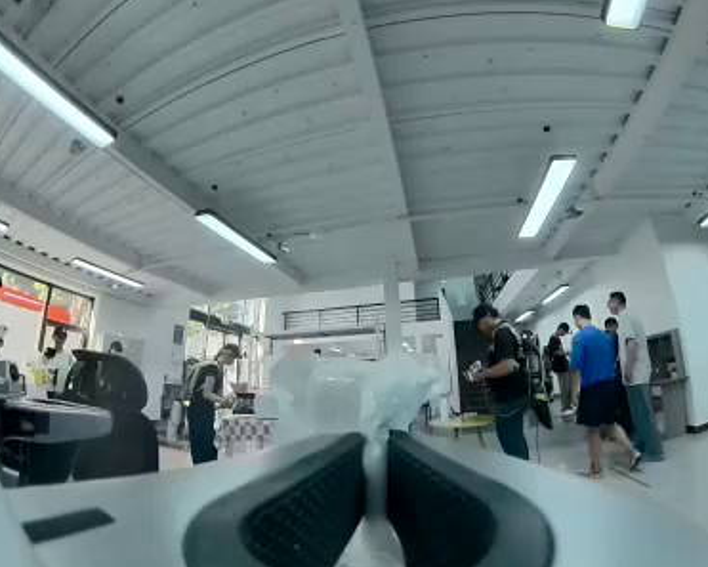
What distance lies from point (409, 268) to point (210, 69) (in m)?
3.442

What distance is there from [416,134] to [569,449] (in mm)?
3883

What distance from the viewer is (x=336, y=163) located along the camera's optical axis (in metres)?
2.395

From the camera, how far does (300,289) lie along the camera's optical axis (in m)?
4.617

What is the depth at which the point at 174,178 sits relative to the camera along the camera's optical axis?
2.373 meters

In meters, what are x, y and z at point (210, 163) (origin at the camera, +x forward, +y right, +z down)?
(2.322, -1.257, -1.047)

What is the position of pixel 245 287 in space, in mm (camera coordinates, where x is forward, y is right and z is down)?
(4785, -1845, 58)

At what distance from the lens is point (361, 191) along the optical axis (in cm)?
274.7

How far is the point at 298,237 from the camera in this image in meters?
3.347

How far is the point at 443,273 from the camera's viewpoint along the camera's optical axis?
416.7 cm

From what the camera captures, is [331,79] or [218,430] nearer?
[331,79]

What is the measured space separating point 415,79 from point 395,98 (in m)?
0.191

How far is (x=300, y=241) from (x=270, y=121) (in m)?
1.697

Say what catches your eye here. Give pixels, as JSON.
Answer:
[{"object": "crumpled white wad", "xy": [342, 386]}]

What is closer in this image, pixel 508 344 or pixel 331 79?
pixel 331 79

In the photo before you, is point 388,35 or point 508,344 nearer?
point 388,35

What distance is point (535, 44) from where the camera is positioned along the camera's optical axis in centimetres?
126.6

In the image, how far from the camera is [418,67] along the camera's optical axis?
5.097ft
